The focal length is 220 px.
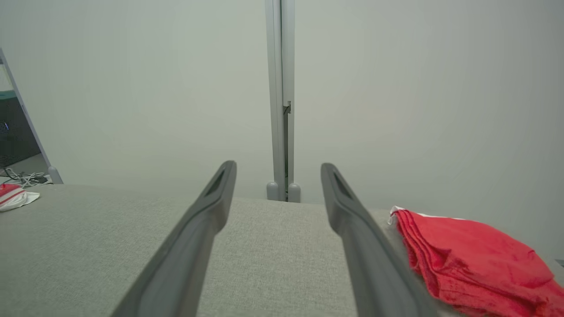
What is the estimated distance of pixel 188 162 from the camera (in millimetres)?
717

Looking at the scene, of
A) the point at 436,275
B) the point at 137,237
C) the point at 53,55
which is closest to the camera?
the point at 436,275

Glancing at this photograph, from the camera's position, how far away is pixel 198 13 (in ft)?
1.744

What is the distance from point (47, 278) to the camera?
245 millimetres

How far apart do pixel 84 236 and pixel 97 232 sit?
0.056 ft

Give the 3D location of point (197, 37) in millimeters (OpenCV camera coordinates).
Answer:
(-213, -308, 554)

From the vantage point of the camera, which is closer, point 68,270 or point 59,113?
point 68,270

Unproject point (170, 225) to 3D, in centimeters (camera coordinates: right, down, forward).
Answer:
(-17.3, 11.1, 33.6)

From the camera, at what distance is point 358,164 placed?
60.4cm

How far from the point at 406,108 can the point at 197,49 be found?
55.8cm

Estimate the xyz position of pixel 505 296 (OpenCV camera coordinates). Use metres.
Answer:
(0.214, 0.133, 0.186)

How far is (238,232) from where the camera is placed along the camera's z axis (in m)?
0.318

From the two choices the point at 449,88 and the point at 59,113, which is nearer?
the point at 449,88

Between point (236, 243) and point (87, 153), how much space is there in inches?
33.42

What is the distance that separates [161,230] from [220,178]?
11.68 inches

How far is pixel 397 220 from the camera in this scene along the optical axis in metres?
0.308

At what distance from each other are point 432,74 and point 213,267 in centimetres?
58.4

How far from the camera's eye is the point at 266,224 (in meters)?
0.337

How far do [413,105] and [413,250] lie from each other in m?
0.393

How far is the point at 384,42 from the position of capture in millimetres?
478

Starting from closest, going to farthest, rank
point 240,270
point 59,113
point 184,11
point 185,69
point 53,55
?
point 240,270 → point 184,11 → point 185,69 → point 53,55 → point 59,113

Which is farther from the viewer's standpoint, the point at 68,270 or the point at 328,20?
the point at 328,20

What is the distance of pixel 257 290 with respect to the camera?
0.232m
